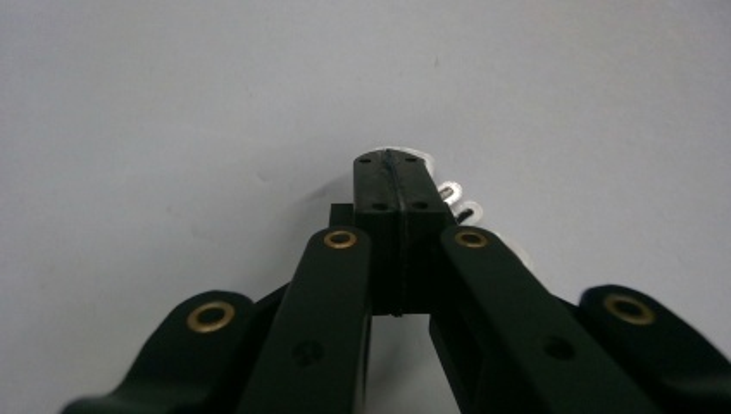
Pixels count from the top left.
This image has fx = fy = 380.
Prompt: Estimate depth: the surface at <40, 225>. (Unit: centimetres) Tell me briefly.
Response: Along the camera's viewing axis, the surface at <40, 225> is 9.8 centimetres out.

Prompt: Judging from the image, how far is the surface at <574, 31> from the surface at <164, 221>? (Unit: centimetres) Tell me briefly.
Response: A string stretched from the surface at <574, 31> to the surface at <164, 221> would measure 17.9 centimetres.

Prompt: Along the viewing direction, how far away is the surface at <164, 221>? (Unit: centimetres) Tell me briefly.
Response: In camera coordinates, the surface at <164, 221> has a depth of 10.3 centimetres.

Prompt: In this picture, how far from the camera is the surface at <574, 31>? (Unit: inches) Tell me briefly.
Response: The camera sees the surface at <574, 31> at a depth of 6.4 inches.

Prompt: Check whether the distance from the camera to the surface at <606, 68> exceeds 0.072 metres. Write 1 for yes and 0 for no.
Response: 1

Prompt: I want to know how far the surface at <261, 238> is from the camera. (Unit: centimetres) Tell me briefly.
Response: Seen from the camera, the surface at <261, 238> lies at a depth of 10.4 centimetres.

